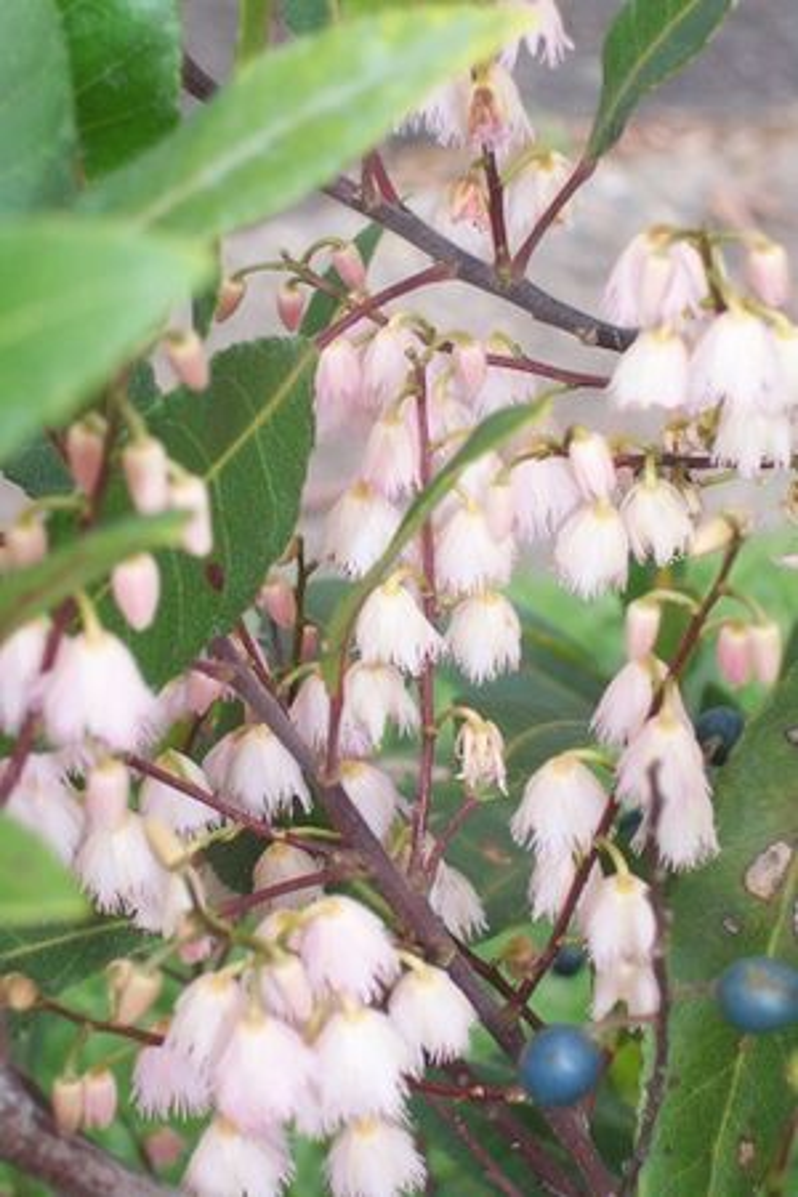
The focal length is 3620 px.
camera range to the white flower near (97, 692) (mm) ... 459
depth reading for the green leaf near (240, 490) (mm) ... 520
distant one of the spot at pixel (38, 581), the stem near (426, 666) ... stem near (426, 666)
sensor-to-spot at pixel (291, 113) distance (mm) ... 403
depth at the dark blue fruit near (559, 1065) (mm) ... 506
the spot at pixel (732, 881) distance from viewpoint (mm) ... 568
